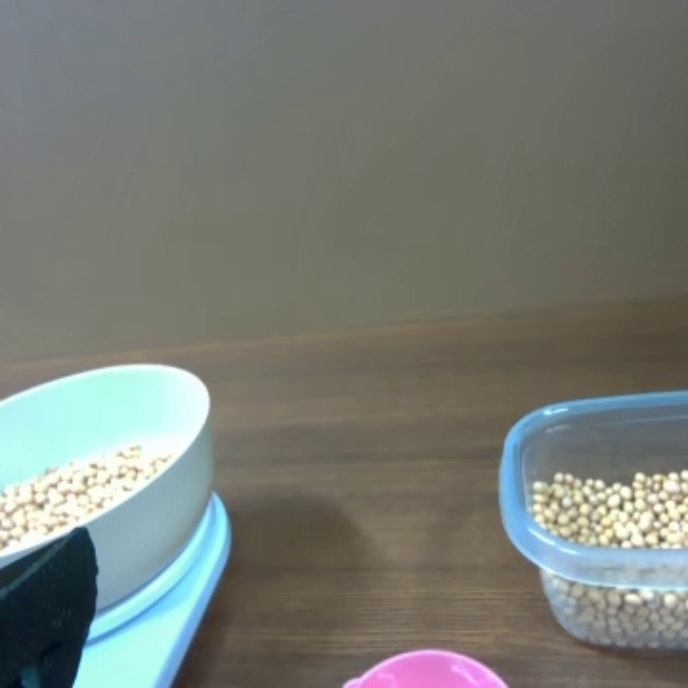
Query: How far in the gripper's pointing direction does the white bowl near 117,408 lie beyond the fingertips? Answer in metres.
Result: 0.268
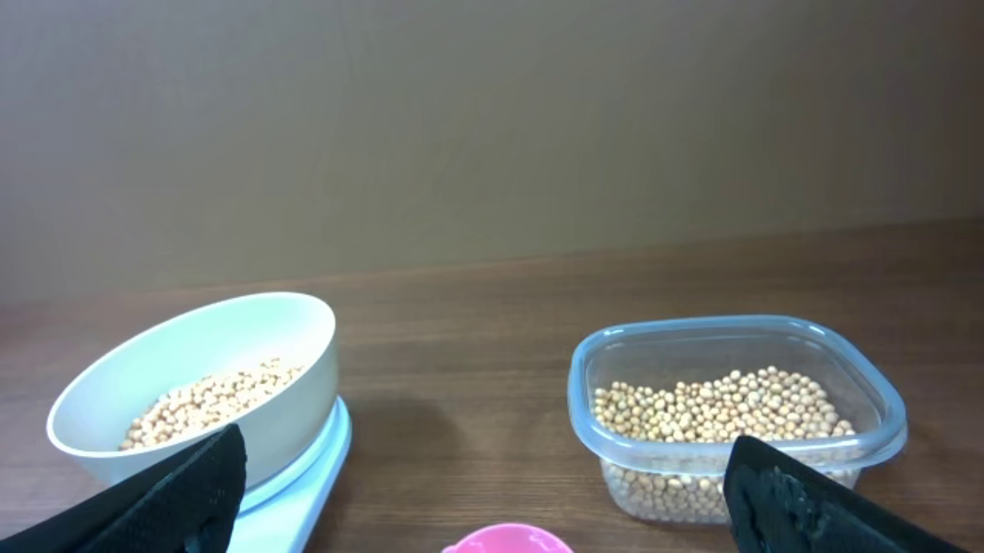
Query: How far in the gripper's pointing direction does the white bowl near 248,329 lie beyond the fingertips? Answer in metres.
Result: 0.267
